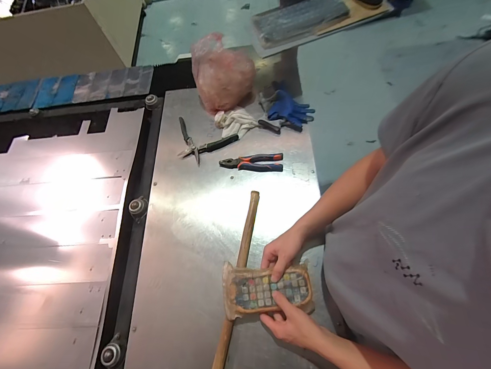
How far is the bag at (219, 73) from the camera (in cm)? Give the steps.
Edge pixels: (215, 32), (215, 114)
Real span across the line of sight ≈ 26.8 cm
Span in pixels = 114 − 32 = 82 px
Focal length ≈ 240 px
Depth = focal length × real span ÷ span in pixels = 240 × 26.8 ÷ 82 = 78.4 cm
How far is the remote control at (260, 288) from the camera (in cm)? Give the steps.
Edge pixels: (223, 292), (310, 281)
Real span across the line of sight ≈ 20.3 cm
Span in pixels = √((310 − 223)² + (292 − 281)²) = 88 px
Depth = focal length × real span ÷ span in pixels = 240 × 20.3 ÷ 88 = 55.4 cm
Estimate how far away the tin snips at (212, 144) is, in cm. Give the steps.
Edge pixels: (178, 120), (239, 139)
Real span across the line of sight ≈ 21.1 cm
Span in pixels = √((239 − 178)² + (139 − 120)²) = 64 px
Depth = focal length × real span ÷ span in pixels = 240 × 21.1 ÷ 64 = 79.1 cm
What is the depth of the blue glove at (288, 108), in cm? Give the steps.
Edge pixels: (272, 102), (313, 120)
Real span across the line of sight ≈ 14.9 cm
Span in pixels = √((313 − 272)² + (120 − 102)²) = 45 px
Depth = focal length × real span ÷ span in pixels = 240 × 14.9 ÷ 45 = 79.5 cm
